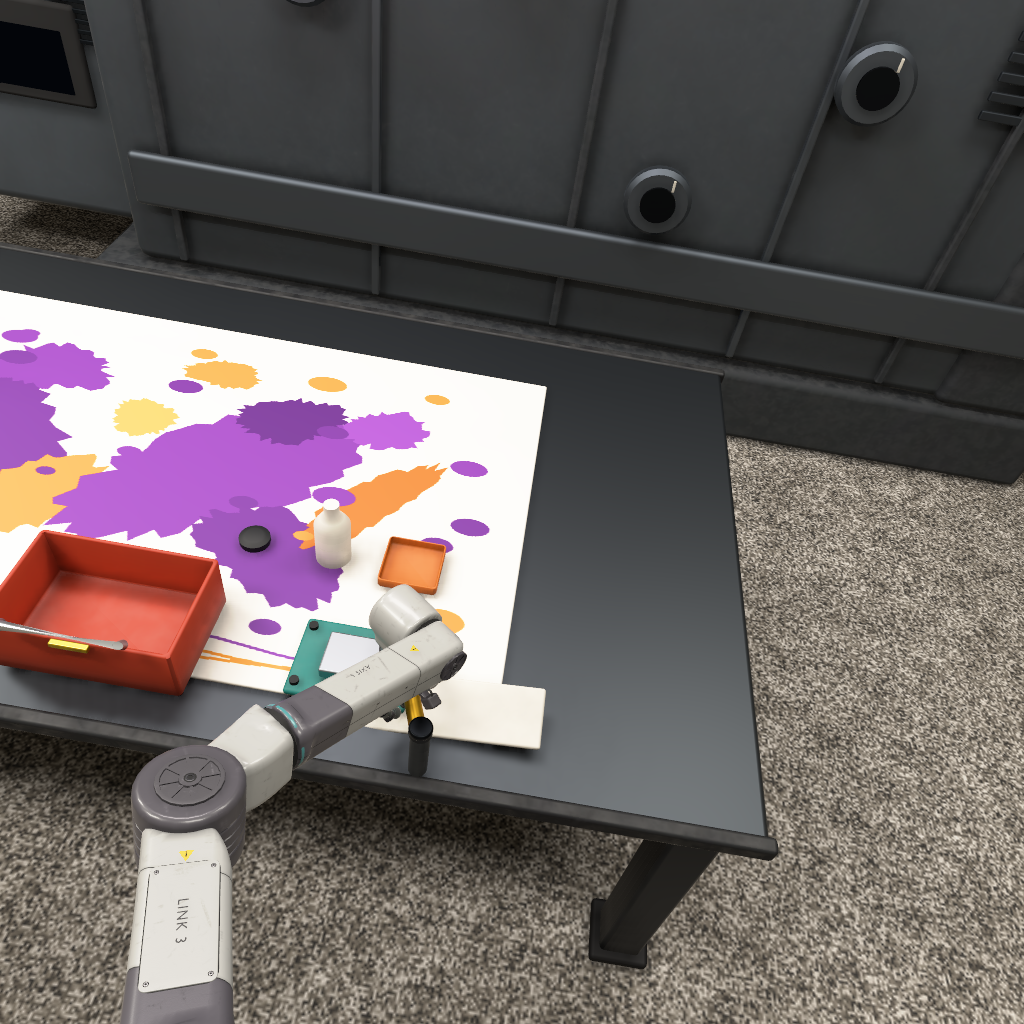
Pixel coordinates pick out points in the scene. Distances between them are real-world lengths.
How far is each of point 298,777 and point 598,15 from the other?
2.120 meters

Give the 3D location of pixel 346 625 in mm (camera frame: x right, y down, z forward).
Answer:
(-287, 197, 1390)

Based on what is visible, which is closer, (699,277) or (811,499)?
(699,277)

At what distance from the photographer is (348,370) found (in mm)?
1906

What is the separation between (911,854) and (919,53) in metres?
2.138

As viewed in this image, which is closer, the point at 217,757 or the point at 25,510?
the point at 217,757

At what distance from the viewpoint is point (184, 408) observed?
1742 millimetres

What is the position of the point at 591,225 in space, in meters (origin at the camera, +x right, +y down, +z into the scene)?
(0.263, -0.948, 2.652)

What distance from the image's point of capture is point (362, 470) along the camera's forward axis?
5.506 feet

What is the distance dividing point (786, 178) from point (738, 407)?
2.775 feet

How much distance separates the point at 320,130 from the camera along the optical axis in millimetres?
2539

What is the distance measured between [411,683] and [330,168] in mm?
2166

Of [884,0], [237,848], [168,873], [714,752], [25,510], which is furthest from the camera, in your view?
[884,0]

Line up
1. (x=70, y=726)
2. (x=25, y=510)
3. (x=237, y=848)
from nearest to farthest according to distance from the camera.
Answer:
(x=237, y=848) < (x=70, y=726) < (x=25, y=510)

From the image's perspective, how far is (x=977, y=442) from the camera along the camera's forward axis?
3.014 metres

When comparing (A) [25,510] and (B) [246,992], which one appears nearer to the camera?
(A) [25,510]

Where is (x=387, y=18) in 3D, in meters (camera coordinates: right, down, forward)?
(-0.356, -1.411, 2.293)

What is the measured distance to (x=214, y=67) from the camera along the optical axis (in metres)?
2.444

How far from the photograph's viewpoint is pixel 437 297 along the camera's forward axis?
2912mm

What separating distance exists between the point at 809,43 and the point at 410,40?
1123 millimetres

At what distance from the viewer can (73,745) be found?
1.973m

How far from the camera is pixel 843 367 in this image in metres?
2.914

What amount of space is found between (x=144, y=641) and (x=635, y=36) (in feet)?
6.694
